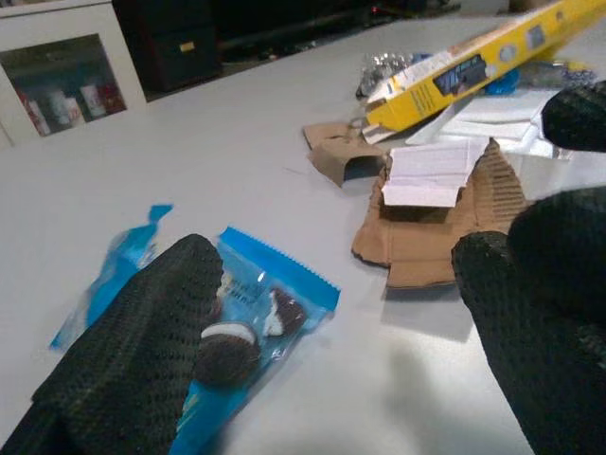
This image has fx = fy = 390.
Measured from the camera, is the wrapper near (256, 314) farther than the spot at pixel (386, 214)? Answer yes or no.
no

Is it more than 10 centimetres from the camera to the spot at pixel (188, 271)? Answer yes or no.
no

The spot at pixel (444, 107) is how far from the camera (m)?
0.347 metres

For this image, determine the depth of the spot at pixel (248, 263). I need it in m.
0.207 metres

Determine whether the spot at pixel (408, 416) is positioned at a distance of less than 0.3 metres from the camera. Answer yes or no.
yes

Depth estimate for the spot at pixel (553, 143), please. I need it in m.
0.128 metres

